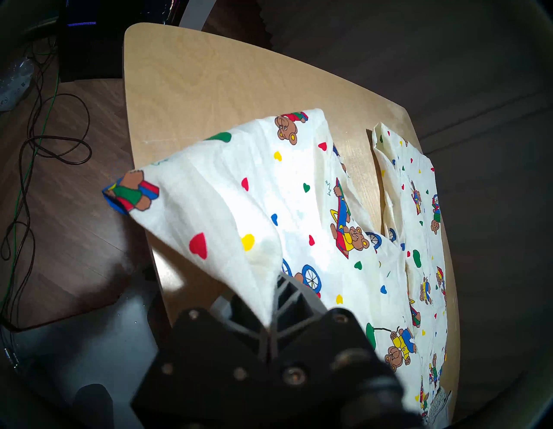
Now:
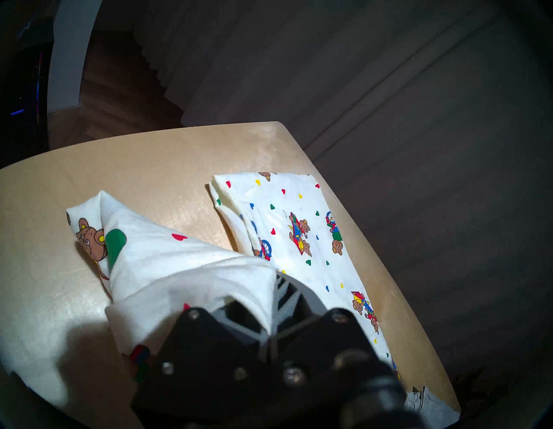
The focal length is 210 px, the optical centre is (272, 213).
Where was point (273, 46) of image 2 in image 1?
[397, 39]
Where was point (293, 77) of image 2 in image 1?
[410, 73]
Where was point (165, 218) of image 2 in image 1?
[337, 143]
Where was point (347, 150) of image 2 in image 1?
[443, 156]
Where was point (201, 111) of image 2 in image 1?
hidden
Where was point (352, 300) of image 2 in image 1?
[437, 274]
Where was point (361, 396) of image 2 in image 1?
on the gripper
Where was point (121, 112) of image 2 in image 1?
hidden
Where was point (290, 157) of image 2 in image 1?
[411, 138]
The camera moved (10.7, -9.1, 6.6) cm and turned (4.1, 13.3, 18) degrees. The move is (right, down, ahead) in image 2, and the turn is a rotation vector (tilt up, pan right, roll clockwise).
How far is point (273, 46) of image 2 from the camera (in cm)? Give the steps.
Match in image 1: (397, 39)
Lens distortion: too large to triangulate
Estimated depth: about 87.2 cm
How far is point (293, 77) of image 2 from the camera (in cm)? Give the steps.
Match in image 1: (410, 73)
Lens distortion: too large to triangulate
Estimated depth: about 89.1 cm
